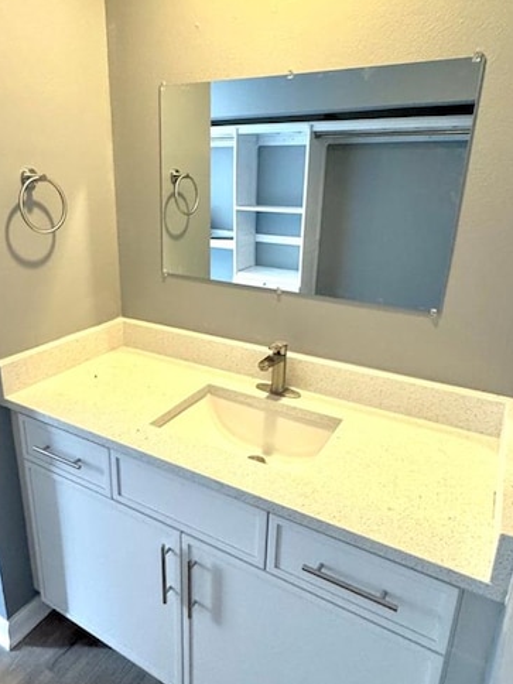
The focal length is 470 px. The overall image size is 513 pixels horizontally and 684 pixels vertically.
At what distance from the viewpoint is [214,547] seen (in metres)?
1.14

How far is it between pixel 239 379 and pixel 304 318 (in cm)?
29

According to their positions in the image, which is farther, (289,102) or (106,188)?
(106,188)

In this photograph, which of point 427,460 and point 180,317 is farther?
point 180,317

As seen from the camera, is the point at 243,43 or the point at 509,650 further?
the point at 243,43

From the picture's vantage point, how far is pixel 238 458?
113cm

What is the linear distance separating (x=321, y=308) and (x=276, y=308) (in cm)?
14

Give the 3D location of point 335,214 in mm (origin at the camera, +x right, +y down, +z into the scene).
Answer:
(209, -357, 1337)

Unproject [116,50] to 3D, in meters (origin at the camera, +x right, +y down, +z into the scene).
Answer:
(-0.46, -0.95, 1.47)

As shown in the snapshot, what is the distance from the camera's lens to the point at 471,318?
1266 millimetres

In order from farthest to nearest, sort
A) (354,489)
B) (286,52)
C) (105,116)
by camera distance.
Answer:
(105,116), (286,52), (354,489)

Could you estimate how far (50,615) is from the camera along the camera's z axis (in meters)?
1.66

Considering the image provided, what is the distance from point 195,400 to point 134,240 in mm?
617

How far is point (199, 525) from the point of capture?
1.14m

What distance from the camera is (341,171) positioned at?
130cm

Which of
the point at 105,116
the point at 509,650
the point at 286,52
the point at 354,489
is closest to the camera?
the point at 509,650

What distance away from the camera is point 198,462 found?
110 cm

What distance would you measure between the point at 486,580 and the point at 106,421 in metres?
0.89

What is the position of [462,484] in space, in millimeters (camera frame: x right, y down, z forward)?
(436, 305, 1105)

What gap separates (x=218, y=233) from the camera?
4.94 ft

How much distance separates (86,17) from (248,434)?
1.39 metres

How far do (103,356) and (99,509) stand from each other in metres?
0.57

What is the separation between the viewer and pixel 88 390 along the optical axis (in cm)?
142
